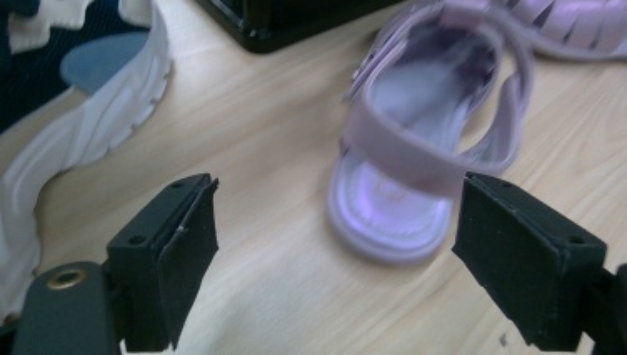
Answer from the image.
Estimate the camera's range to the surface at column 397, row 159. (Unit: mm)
The distance from the camera to the surface at column 397, row 159 is 117 millimeters.
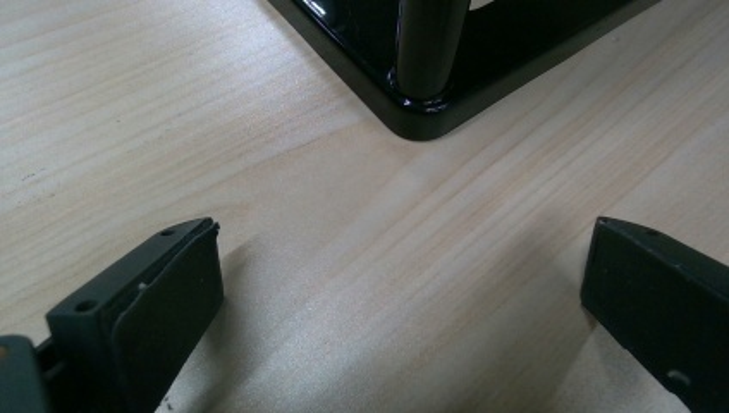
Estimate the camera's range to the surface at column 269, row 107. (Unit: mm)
The distance from the camera to the surface at column 269, row 107 is 125 millimeters.
